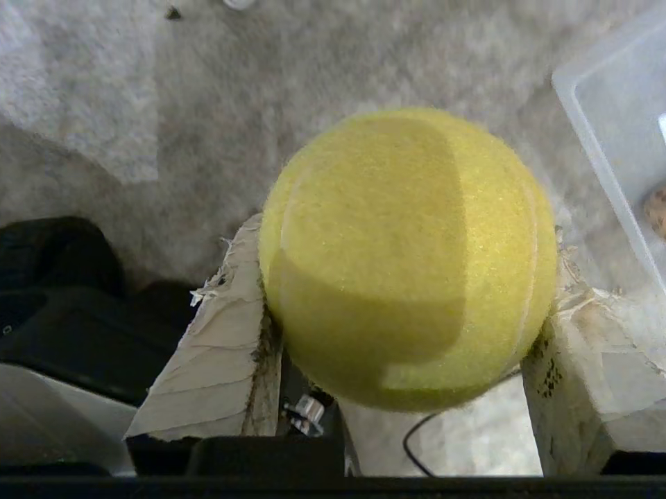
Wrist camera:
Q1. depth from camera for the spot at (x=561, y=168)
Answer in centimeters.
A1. 43.5

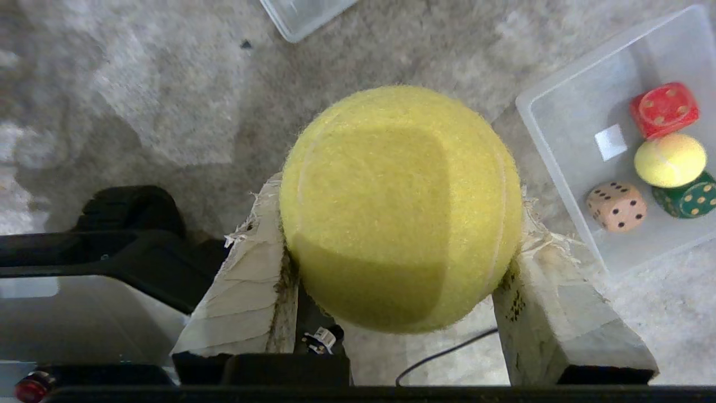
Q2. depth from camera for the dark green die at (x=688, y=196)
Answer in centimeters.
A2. 43.1

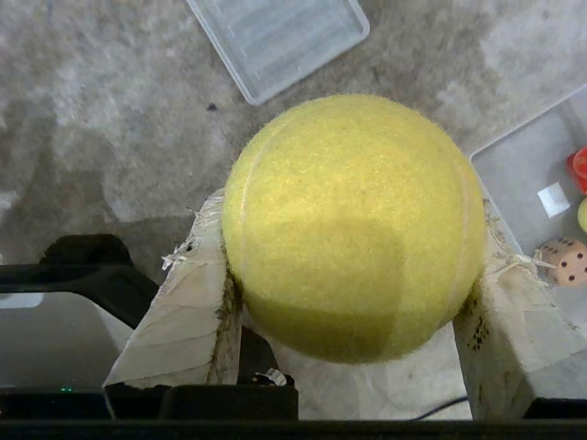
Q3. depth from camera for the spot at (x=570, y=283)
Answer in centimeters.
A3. 48.3

